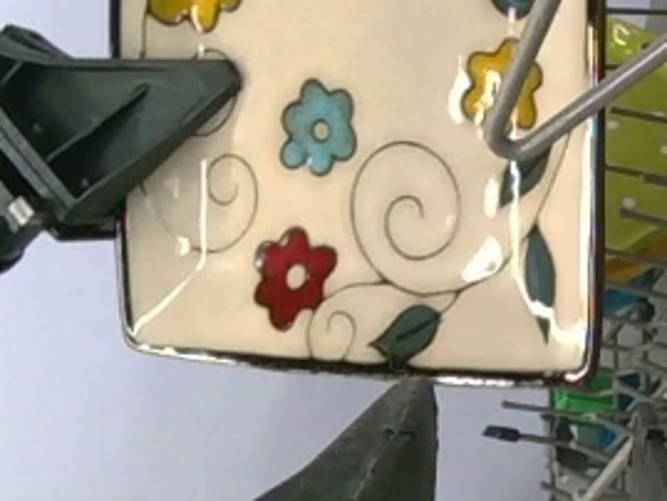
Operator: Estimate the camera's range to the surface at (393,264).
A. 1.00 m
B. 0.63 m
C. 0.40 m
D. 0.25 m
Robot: C
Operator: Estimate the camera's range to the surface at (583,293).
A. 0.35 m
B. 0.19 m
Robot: A
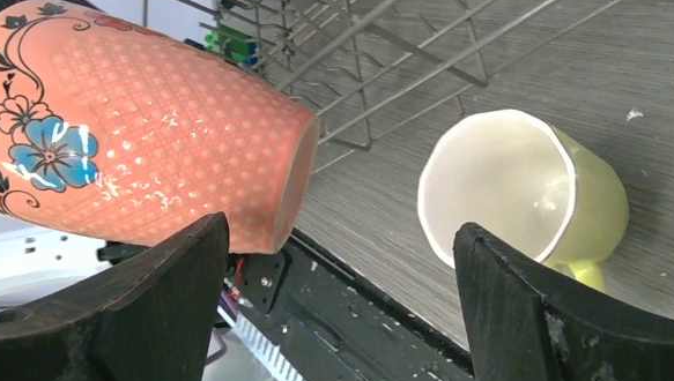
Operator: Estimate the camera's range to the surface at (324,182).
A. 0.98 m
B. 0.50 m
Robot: B
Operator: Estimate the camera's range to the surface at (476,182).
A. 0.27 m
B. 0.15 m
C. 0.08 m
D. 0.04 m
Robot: A
